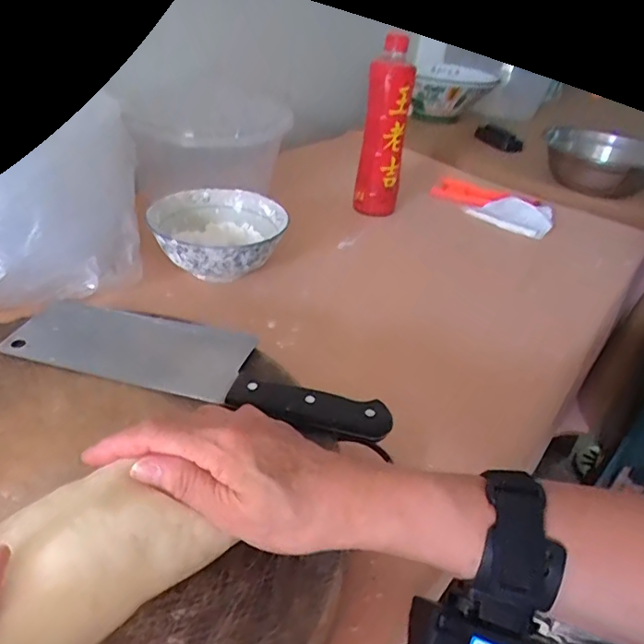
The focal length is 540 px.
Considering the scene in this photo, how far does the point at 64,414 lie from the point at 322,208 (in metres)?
0.591

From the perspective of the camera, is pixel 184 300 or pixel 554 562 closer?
pixel 554 562

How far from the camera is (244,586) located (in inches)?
10.92

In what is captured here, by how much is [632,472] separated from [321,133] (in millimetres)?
840

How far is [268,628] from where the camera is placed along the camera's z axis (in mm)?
260

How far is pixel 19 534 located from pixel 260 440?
0.362 ft

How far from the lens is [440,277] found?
3.532ft

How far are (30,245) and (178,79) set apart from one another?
1.314 ft

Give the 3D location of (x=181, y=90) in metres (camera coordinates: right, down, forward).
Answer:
(-0.199, -0.327, 0.769)

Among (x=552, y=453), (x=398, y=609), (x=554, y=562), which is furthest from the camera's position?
(x=552, y=453)

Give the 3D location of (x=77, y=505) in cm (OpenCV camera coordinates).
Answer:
(-10.8, 8.1, 24.1)

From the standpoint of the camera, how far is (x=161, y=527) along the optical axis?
25.0 cm

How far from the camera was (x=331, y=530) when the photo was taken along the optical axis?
25.9 cm

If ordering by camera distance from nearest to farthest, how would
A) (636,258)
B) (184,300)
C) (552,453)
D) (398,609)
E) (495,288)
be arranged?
(398,609), (184,300), (636,258), (495,288), (552,453)

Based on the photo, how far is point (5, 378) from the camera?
1.231ft

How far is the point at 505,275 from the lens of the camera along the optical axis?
998 mm

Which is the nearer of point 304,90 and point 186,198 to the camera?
point 186,198

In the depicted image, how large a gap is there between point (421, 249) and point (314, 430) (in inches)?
28.65

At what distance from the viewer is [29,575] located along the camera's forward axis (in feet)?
0.697

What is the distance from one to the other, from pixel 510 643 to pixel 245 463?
0.158 m

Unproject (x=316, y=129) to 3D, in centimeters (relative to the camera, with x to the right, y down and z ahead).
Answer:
(-1.2, -38.9, 109.9)

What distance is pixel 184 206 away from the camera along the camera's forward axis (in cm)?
62.9

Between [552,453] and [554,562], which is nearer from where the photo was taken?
[554,562]
